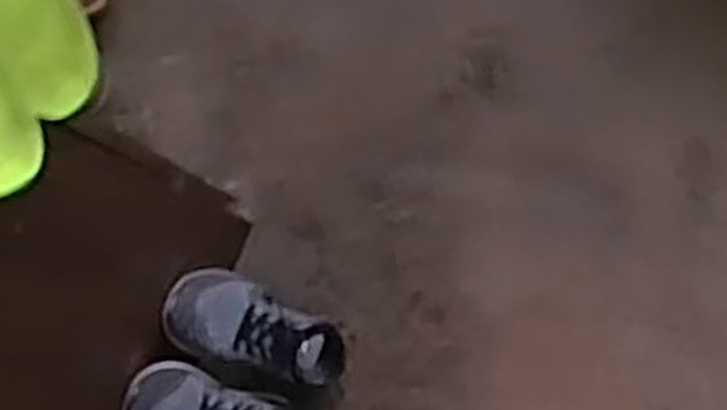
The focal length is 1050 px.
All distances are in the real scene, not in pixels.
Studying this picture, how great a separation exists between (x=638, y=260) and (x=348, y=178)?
39.3 cm

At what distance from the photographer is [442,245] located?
1.371 meters

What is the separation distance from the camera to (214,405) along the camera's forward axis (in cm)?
119.8

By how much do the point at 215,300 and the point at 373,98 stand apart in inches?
15.17

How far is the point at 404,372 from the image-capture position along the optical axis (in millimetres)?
1339

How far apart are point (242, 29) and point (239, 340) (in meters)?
0.454

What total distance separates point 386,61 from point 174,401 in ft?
1.766

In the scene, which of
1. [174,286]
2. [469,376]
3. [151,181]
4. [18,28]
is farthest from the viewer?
[469,376]

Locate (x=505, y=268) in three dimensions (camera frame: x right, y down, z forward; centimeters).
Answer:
(18.5, 8.3, 136.0)

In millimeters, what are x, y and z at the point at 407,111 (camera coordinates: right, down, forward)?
(60, -125, 1417)

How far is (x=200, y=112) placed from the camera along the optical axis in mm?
1438

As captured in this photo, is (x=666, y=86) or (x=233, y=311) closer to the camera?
(x=233, y=311)

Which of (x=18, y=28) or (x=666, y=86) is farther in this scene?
(x=666, y=86)

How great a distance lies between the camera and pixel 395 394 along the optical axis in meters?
1.334

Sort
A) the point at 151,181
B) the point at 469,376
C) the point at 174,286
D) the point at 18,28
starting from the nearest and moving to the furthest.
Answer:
1. the point at 18,28
2. the point at 151,181
3. the point at 174,286
4. the point at 469,376

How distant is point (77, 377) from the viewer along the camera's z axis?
1.123 meters

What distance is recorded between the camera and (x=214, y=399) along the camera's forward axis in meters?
1.199

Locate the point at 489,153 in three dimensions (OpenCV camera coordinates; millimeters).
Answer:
(165, -67, 1382)

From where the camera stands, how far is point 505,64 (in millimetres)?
1401

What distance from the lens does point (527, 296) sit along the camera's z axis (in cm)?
135.2

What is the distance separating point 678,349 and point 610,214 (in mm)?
192

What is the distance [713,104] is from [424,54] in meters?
0.382

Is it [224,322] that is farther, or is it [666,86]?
[666,86]
